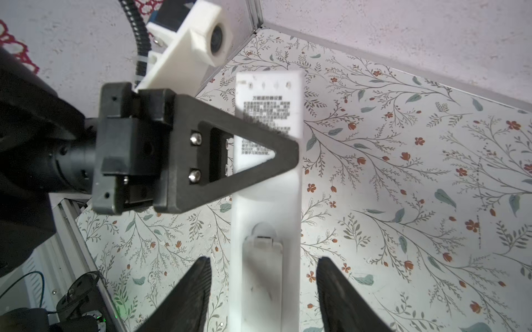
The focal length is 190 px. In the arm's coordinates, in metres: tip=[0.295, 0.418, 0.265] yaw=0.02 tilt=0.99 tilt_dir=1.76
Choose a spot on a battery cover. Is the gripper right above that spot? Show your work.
Battery cover: at (262, 276)
Spot straight below the gripper: (271, 267)
Offset right in the picture ≈ -0.007 m
Offset up in the picture ≈ -0.005 m
Picture right, in the arm's axes = (cos(yaw), sin(yaw)) = (cos(0.02), sin(0.02)) = (1.000, 0.020)
Picture up, in the arm's axes = (-sin(yaw), cos(yaw)) = (-0.020, 1.000)
Move = offset right × picture right + offset up × picture up = -0.007 × (1.000, 0.020) + (-0.005) × (-0.020, 1.000) = (-0.007, -0.005) m
Goal = tip + move = (0.295, 0.418) + (-0.007, -0.005) = (0.288, 0.413) m
Distance to move = √((-0.007)² + (-0.005)²) = 0.009 m
Lined up (within 0.02 m)? 0.009 < 0.02, so yes
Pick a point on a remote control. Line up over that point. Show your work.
Remote control: at (267, 195)
Spot straight below the gripper: (271, 267)
Offset right in the picture ≈ 0.001 m
Offset up in the picture ≈ 0.039 m
Picture right, in the arm's axes = (cos(yaw), sin(yaw)) = (cos(0.02), sin(0.02)) = (1.000, 0.020)
Picture up, in the arm's axes = (-sin(yaw), cos(yaw)) = (-0.020, 1.000)
Move = offset right × picture right + offset up × picture up = 0.001 × (1.000, 0.020) + 0.039 × (-0.020, 1.000) = (0.000, 0.039) m
Goal = tip + move = (0.295, 0.418) + (0.000, 0.039) = (0.295, 0.457) m
Distance to move = √(0.000² + 0.039²) = 0.039 m
Lined up to begin with (within 0.02 m)? 0.039 ≥ 0.02, so no
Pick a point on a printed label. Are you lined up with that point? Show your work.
Printed label: at (267, 115)
Spot straight below the gripper: (271, 267)
Offset right in the picture ≈ 0.007 m (as if seen from straight overhead; perspective puts the point's pixel left of the landing spot)
Offset up in the picture ≈ 0.085 m
Picture right, in the arm's axes = (cos(yaw), sin(yaw)) = (cos(0.02), sin(0.02)) = (1.000, 0.020)
Picture up, in the arm's axes = (-sin(yaw), cos(yaw)) = (-0.020, 1.000)
Move = offset right × picture right + offset up × picture up = 0.007 × (1.000, 0.020) + 0.085 × (-0.020, 1.000) = (0.005, 0.085) m
Goal = tip + move = (0.295, 0.418) + (0.005, 0.085) = (0.300, 0.503) m
Distance to move = √(0.005² + 0.085²) = 0.085 m
Lined up (within 0.02 m)? 0.085 ≥ 0.02, so no
